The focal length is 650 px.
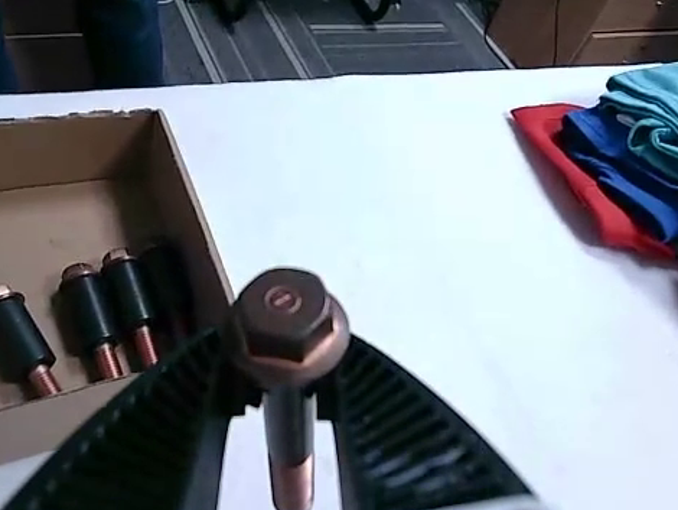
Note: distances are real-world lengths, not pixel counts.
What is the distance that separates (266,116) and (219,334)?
1.148 ft

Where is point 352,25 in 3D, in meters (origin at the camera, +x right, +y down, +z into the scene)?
(0.045, -0.744, 2.086)

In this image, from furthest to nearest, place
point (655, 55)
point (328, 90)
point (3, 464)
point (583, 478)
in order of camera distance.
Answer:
point (655, 55), point (328, 90), point (583, 478), point (3, 464)

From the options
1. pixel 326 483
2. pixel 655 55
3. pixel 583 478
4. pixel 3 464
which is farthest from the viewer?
pixel 655 55

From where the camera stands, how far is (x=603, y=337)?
1.339 ft

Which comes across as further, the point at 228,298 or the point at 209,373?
the point at 228,298

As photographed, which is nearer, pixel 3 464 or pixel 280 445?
pixel 280 445

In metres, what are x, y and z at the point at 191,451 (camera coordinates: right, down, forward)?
(-0.021, 0.028, 0.093)

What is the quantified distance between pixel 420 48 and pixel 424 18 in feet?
0.675

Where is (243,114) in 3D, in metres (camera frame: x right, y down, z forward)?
(-0.066, -0.097, 0.444)

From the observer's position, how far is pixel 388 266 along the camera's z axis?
0.396 m

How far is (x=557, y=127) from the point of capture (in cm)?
51.7

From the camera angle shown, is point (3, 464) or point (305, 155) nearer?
point (3, 464)

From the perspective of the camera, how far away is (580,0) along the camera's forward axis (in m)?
1.914

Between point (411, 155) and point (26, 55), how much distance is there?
986mm

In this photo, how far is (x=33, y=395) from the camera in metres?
0.290

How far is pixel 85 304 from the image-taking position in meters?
0.305

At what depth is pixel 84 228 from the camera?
349 millimetres

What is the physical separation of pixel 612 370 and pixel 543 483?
93 millimetres

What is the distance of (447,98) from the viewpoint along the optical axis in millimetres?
519

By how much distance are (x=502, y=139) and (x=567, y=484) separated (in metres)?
0.263

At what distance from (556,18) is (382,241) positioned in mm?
1873

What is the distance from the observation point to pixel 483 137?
50.1cm
